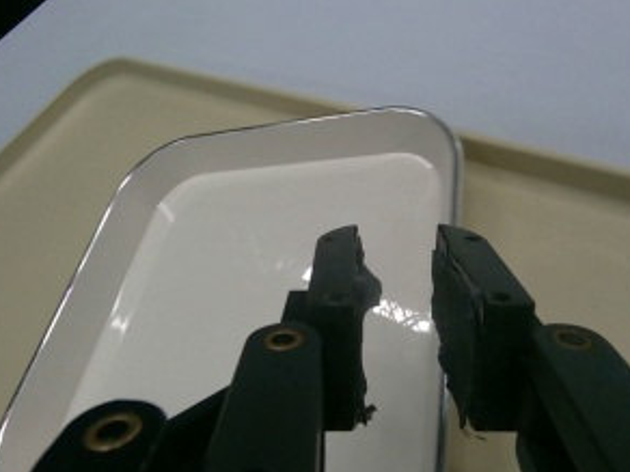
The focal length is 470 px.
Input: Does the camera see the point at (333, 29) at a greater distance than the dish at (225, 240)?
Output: Yes
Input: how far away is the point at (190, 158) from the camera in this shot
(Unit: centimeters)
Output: 22.2 centimeters
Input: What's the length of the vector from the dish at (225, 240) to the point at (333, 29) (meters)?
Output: 0.139 meters
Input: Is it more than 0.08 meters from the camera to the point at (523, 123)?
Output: Yes
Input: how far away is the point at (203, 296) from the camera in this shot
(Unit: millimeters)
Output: 189 millimeters
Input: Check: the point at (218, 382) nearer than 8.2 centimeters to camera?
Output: No
